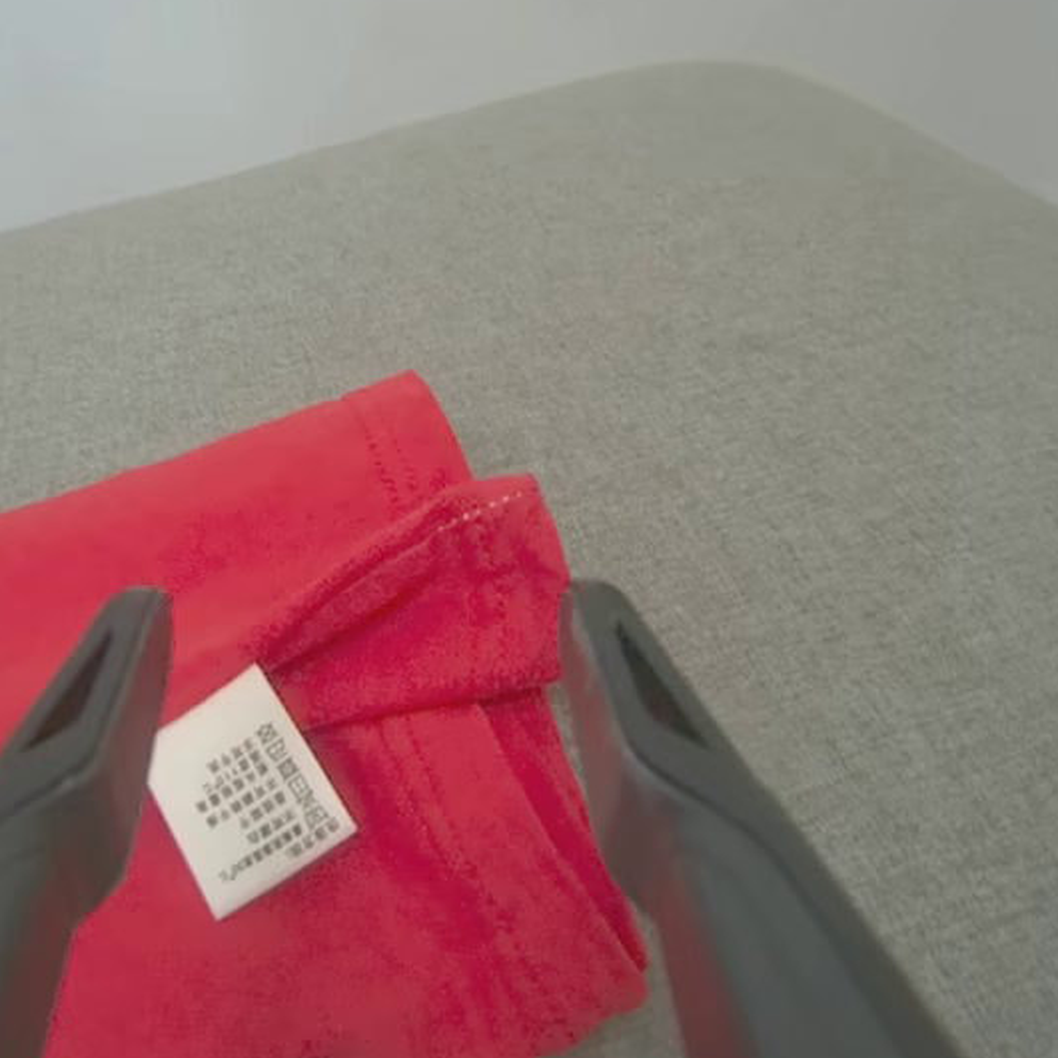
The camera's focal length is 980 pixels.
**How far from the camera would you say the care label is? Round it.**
~15 centimetres.

